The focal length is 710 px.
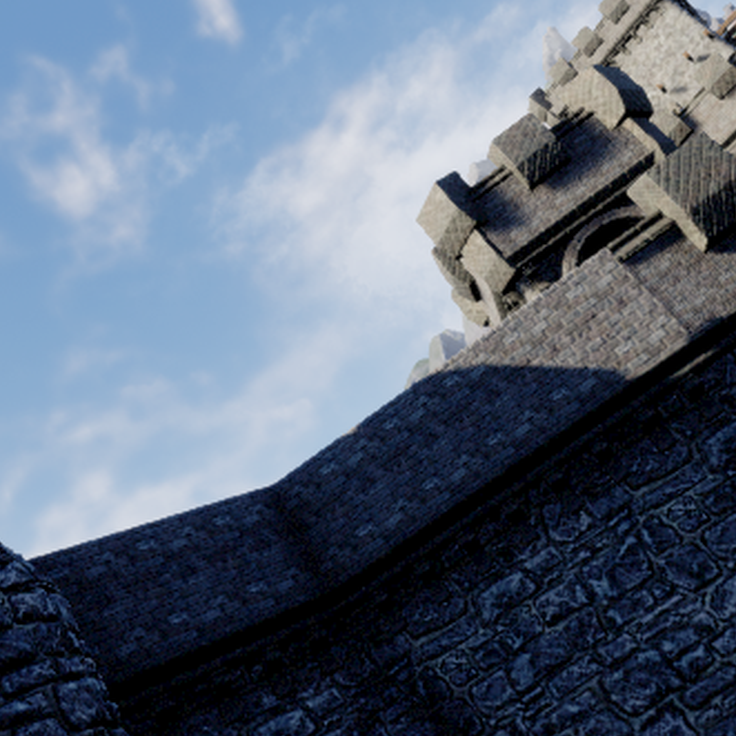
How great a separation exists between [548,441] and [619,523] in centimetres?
194

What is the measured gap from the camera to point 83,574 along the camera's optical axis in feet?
39.4

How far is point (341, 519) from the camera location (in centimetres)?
1392

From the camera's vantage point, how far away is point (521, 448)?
13329 mm

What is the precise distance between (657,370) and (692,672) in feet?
17.2

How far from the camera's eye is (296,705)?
12.2 meters

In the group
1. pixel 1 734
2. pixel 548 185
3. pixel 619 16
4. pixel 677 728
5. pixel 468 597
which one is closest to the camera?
pixel 1 734

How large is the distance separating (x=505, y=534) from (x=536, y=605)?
1.40 m

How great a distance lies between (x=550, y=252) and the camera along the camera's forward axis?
64.3ft

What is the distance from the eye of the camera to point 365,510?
13.8m

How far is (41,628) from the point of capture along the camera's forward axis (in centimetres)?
893

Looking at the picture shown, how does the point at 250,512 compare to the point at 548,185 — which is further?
the point at 548,185

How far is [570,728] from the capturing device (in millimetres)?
11823

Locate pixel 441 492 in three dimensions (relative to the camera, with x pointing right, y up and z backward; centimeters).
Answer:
(142, -242, -1350)

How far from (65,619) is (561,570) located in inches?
328

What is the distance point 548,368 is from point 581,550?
348 cm

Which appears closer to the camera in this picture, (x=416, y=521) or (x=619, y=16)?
(x=416, y=521)

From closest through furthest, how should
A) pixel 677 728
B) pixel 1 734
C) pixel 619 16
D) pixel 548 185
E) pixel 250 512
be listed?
pixel 1 734 < pixel 677 728 < pixel 250 512 < pixel 548 185 < pixel 619 16

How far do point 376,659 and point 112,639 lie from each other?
4.83m

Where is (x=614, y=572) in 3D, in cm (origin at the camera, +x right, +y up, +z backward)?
(443, -369, -1251)

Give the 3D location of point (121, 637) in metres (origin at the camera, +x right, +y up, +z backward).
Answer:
(-4.07, -4.48, -11.52)

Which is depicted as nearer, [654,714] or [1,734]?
[1,734]

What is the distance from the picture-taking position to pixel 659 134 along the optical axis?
19.7 meters
